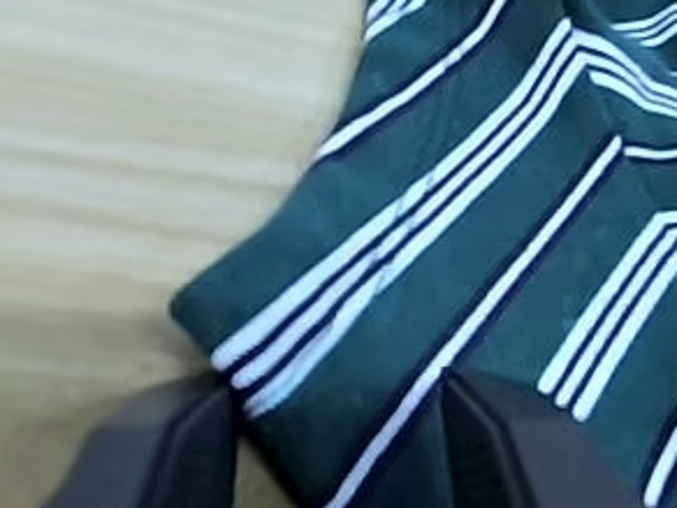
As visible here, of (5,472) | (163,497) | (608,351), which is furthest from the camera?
(608,351)

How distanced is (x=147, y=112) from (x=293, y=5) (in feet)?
0.177

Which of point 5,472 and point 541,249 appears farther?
point 541,249

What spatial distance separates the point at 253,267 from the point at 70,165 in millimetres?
36

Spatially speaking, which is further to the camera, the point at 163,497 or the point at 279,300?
the point at 279,300

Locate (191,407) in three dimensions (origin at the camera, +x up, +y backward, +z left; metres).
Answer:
(-0.018, -0.078, 0.017)

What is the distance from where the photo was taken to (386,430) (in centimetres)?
10.1

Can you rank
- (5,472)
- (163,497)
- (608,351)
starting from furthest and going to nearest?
(608,351), (5,472), (163,497)

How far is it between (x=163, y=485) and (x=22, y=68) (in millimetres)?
94

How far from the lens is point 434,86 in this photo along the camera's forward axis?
0.159m

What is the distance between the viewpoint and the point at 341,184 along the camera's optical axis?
0.451ft

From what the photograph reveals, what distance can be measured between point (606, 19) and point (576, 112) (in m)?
0.037

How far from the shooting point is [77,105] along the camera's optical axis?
0.421 feet

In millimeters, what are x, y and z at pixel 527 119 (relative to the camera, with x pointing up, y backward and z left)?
(27, -157, -39)

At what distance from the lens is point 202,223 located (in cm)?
12.2

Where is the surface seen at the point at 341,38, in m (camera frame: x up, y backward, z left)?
(0.048, -0.170, 0.000)

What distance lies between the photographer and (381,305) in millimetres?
118

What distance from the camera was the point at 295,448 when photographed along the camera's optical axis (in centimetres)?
9.9

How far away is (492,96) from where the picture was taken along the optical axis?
0.160 metres

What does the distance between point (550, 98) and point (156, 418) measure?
12.0 cm

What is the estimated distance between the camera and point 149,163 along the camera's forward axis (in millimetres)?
126

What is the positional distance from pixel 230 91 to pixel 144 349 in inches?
2.45

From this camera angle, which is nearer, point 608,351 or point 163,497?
point 163,497
